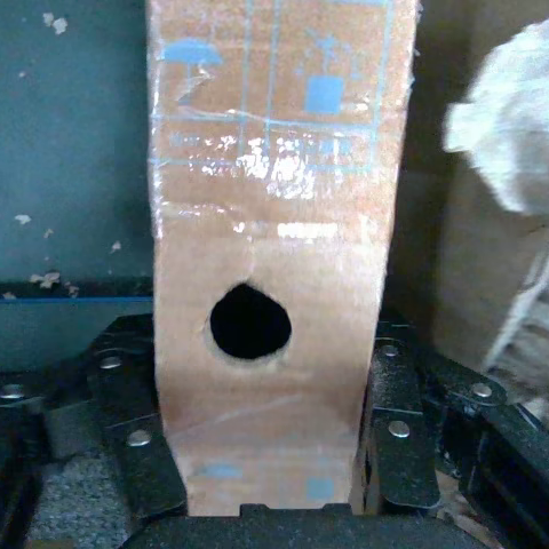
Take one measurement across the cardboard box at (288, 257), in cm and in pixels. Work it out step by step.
Real size: about 4.7 cm
Endpoints: (154, 257), (386, 257)
Size in pixels = 386 - 154 = 232 px
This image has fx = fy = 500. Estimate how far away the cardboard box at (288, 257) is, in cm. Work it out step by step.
Distance from the camera = focal length * real size / size in pixels = 500 * 4.7 / 232 = 10.1 cm
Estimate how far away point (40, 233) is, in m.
0.237
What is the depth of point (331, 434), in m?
0.113
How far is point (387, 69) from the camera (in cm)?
9.0
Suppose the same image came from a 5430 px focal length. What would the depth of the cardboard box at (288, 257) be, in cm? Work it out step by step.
Distance from the camera = focal length * real size / size in pixels = 5430 * 4.7 / 232 = 110.0 cm
